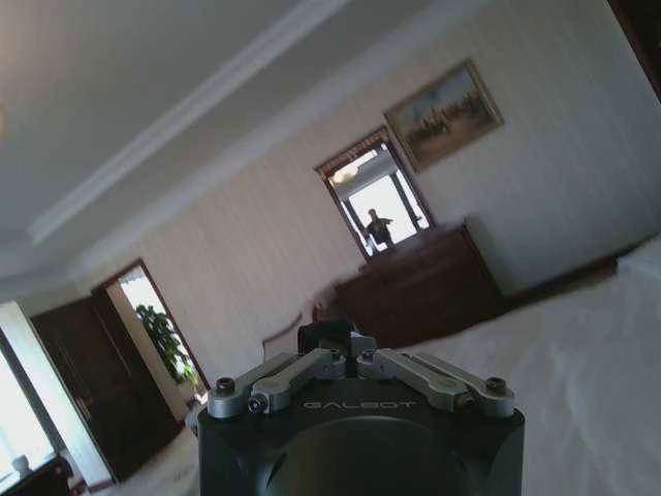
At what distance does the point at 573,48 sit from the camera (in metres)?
2.965

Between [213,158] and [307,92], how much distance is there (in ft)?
3.641

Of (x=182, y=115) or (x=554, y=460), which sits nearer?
(x=554, y=460)

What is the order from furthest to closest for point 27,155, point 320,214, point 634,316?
point 320,214, point 27,155, point 634,316

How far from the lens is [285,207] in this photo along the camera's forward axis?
153.24 inches

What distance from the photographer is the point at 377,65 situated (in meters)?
3.409

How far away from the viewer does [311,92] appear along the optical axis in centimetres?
353.5

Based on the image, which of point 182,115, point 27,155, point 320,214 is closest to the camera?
point 27,155

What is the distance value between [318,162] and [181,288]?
2.072 metres

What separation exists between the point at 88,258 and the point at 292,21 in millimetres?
3724

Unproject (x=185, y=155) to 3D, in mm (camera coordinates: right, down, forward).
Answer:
(-1226, -827, 3508)

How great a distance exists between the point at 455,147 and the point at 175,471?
3806 mm

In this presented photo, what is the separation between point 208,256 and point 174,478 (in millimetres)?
2076

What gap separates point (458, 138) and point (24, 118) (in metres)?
2.956

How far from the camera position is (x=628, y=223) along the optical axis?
10.015 feet

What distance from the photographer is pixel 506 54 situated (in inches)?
122.21

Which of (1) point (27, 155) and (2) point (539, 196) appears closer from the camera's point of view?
(1) point (27, 155)

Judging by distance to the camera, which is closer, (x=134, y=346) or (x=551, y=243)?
(x=551, y=243)

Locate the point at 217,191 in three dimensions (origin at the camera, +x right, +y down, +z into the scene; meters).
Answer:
(-1.102, -0.596, 4.088)

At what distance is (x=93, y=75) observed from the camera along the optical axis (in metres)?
2.148

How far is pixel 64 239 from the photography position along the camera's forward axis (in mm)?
3919

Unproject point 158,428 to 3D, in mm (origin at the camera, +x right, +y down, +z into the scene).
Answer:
(-1973, 2085, 4720)

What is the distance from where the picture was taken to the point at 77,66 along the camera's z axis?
6.640ft
